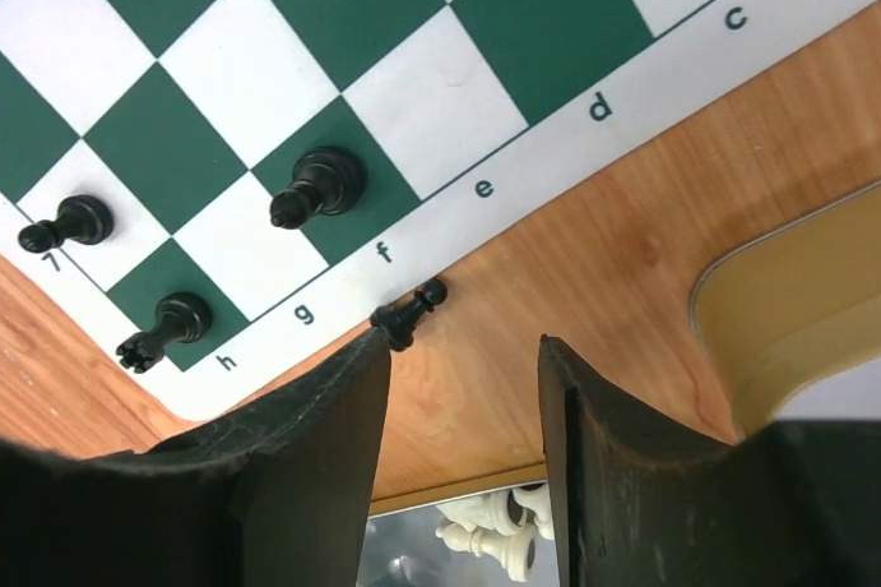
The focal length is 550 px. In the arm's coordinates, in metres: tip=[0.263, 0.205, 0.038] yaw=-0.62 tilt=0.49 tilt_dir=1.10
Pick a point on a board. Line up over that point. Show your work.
Board: pixel (148, 89)
Where the gripper would land: (470, 305)
Gap right in the image ≈ -0.089 m
Gap up in the image ≈ 0.065 m
Image right, in the arm's axes = (cos(yaw), sin(yaw)) = (cos(-0.62), sin(-0.62)) = (0.814, -0.581)
Image up, in the arm's axes = (-sin(yaw), cos(yaw)) = (0.581, 0.814)
Move = gap right × image right + gap up × image up = -0.089 × (0.814, -0.581) + 0.065 × (0.581, 0.814) = (-0.035, 0.105) m
Goal = tip + move = (0.263, 0.205) + (-0.035, 0.105) = (0.228, 0.310) m
Distance to move = √((-0.035)² + 0.105²) = 0.111 m
Lined up already (within 0.02 m)? 0.111 ≥ 0.02, so no
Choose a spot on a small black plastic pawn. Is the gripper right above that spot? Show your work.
Small black plastic pawn: pixel (395, 318)
Where the gripper would land: (470, 305)
Gap right in the image ≈ -0.022 m
Gap up in the image ≈ -0.002 m
Image right, in the arm's axes = (cos(yaw), sin(yaw)) = (cos(-0.62), sin(-0.62)) = (0.814, -0.581)
Image up, in the arm's axes = (-sin(yaw), cos(yaw)) = (0.581, 0.814)
Move = gap right × image right + gap up × image up = -0.022 × (0.814, -0.581) + (-0.002) × (0.581, 0.814) = (-0.019, 0.011) m
Goal = tip + move = (0.263, 0.205) + (-0.019, 0.011) = (0.244, 0.216) m
Distance to move = √((-0.019)² + 0.011²) = 0.022 m
Lined up (within 0.02 m)? 0.022 ≥ 0.02, so no
